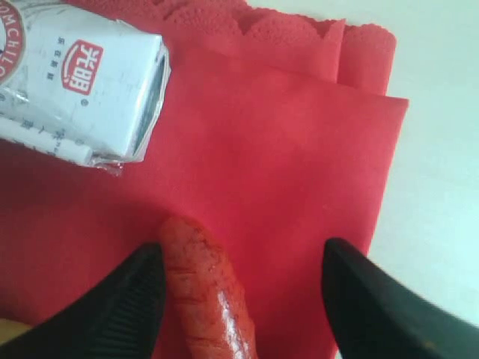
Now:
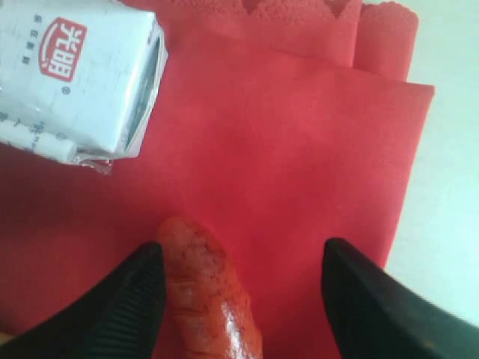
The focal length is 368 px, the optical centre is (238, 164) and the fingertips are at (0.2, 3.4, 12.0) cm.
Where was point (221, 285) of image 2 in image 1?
[218, 276]
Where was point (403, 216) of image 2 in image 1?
[381, 216]
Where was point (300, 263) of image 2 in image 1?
[290, 258]
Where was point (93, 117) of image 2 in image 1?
[108, 126]
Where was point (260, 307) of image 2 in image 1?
[253, 297]
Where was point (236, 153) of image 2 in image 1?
[232, 158]
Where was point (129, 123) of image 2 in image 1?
[137, 131]
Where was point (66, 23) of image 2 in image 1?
[86, 45]
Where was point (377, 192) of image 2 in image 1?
[358, 194]
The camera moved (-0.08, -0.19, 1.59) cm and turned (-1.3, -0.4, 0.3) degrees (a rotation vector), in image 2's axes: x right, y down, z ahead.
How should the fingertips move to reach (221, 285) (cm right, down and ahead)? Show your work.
In image 1: (218, 276)
Lens distortion: small
Without the rotation = (218, 276) rotated by (1.3, 0.4, -0.3) degrees = (221, 267)
Parallax in y = 267 - 285 = -18 px
Pixels from centre = 267 - 164 = 103 px
Depth = (focal length * move down - pixels from centre * move ahead) / parallax = (368 * (-0.19) - 103 * 1.59) / (-18) = (-69.92 - 163.77) / (-18) = -233.69 / (-18) = 13.0 cm
Right of the camera = (x - centre x) * depth / focal length = (221 - 238) * 13.0 / 368 = -0.6 cm
Down from the camera = (y - centre y) * depth / focal length = (285 - 164) * 13.0 / 368 = 4.3 cm
From the fingertips = (right, down, depth) - fingertips = (-0.6, 4.3, 13.0) - (0.2, 3.4, 12.0) = (-0.8, 0.9, 1.0) cm
Is that point where the fingertips would close? maybe
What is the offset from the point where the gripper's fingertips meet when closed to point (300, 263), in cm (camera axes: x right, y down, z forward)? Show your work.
In image 1: (290, 258)
Lens distortion: small
Without the rotation = (290, 258) rotated by (1.3, 0.4, -0.3) degrees = (293, 249)
Parallax in y = 249 - 263 = -14 px
Pixels from centre = 249 - 164 = 85 px
Depth = (focal length * move down - pixels from centre * move ahead) / parallax = (368 * (-0.19) - 85 * 1.59) / (-14) = (-69.92 - 135.15) / (-14) = -205.07 / (-14) = 14.6 cm
Right of the camera = (x - centre x) * depth / focal length = (300 - 238) * 14.6 / 368 = 2.5 cm
Down from the camera = (y - centre y) * depth / focal length = (263 - 164) * 14.6 / 368 = 3.9 cm
From the fingertips = (right, down, depth) - fingertips = (2.5, 3.9, 14.6) - (0.2, 3.4, 12.0) = (2.3, 0.5, 2.6) cm
Is that point where the fingertips would close? no
